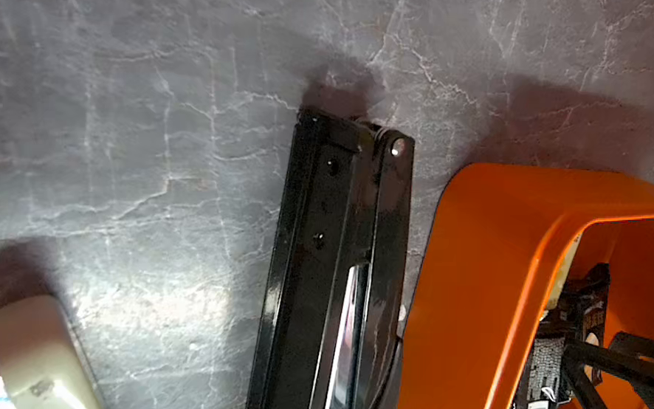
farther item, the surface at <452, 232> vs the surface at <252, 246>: The surface at <452, 232>
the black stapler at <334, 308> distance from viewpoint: 0.18 m
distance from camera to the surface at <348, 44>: 0.17 m
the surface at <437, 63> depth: 0.20 m
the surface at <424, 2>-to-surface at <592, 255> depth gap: 0.14 m
